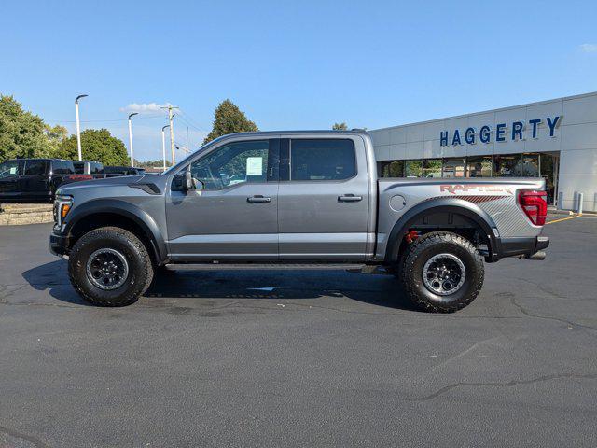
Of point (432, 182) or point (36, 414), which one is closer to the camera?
point (36, 414)

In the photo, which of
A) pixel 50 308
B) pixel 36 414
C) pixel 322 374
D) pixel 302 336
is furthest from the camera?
pixel 50 308

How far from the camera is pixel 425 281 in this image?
5352mm

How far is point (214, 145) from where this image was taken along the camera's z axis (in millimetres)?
5512

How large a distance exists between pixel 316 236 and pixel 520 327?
2.41m

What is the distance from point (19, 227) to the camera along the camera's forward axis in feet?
44.8

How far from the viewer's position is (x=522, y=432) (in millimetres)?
2896

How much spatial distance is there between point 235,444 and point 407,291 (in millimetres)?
3149

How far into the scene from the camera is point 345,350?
167 inches

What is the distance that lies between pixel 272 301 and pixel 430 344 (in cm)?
219

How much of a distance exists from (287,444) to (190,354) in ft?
5.47

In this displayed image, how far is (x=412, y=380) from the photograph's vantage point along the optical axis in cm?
364

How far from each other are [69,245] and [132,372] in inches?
99.7

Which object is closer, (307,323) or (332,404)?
(332,404)

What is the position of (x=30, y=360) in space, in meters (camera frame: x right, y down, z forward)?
(-2.34, 1.19, 4.00)

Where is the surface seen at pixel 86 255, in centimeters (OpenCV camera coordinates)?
(-251, 37, 542)

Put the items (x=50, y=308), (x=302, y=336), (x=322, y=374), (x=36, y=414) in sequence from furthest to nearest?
1. (x=50, y=308)
2. (x=302, y=336)
3. (x=322, y=374)
4. (x=36, y=414)

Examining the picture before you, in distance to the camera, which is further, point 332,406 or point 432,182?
point 432,182

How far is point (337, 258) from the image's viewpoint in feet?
18.0

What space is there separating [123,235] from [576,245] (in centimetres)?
984

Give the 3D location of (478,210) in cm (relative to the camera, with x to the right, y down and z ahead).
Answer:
(206, -16, 525)

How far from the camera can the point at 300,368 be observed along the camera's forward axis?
3.86m

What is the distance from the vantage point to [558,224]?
48.1ft
